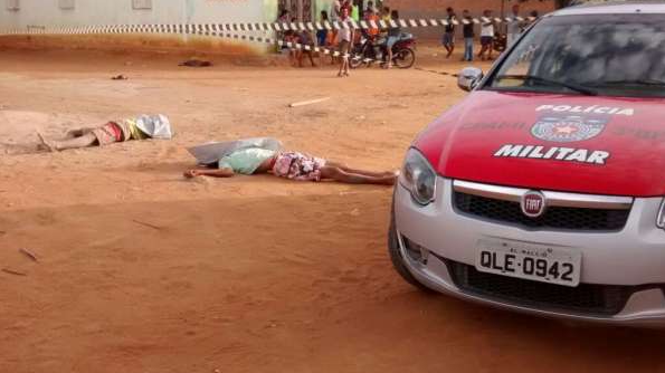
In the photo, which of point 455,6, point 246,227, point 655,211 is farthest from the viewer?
point 455,6

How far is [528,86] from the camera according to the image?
469 cm

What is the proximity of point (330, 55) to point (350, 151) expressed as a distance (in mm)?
14528

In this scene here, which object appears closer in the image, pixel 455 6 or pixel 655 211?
pixel 655 211

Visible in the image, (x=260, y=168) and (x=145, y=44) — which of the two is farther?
(x=145, y=44)

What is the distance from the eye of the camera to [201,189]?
729 centimetres

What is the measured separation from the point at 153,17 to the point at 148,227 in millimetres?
21274

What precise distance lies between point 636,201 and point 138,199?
465 cm

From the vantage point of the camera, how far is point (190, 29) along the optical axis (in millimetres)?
24921

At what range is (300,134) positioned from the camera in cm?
1035

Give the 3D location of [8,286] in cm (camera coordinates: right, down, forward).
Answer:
(-194, 60, 487)

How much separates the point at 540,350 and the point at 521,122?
1.10 metres

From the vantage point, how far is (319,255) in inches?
213

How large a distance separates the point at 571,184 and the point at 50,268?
335 centimetres

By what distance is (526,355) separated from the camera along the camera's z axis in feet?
12.5

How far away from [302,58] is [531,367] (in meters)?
20.0

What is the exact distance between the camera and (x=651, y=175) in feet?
11.1

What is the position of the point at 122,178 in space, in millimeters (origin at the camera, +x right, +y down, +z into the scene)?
(-2014, -80, 7779)

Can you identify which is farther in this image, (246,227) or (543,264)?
(246,227)

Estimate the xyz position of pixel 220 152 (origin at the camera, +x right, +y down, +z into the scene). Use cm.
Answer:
(-111, -34, 804)

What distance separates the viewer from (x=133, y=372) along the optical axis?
12.2ft

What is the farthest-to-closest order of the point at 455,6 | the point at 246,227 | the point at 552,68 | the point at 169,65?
the point at 455,6 > the point at 169,65 > the point at 246,227 > the point at 552,68

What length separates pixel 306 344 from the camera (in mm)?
3991
